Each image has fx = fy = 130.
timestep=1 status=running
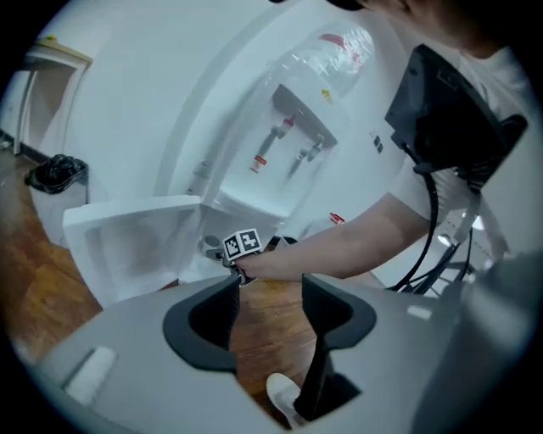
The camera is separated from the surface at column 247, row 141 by 26 cm.
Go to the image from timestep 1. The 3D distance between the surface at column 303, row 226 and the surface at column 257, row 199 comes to 72 cm.
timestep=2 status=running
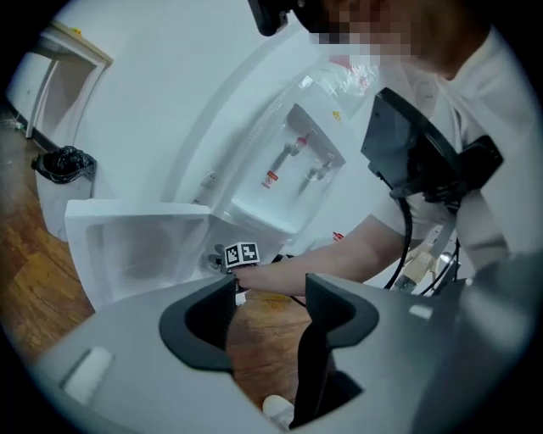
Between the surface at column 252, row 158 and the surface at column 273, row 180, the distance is 8 cm.
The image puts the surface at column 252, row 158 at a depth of 27 cm.
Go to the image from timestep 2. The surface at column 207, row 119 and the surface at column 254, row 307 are 89 cm apart.
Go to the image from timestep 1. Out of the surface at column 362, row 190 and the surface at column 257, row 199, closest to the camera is the surface at column 257, row 199.
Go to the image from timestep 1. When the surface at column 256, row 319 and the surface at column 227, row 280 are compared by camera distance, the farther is the surface at column 256, row 319.
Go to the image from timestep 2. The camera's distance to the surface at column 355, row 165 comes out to 85 cm.
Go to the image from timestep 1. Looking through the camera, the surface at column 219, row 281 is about 7 cm away.
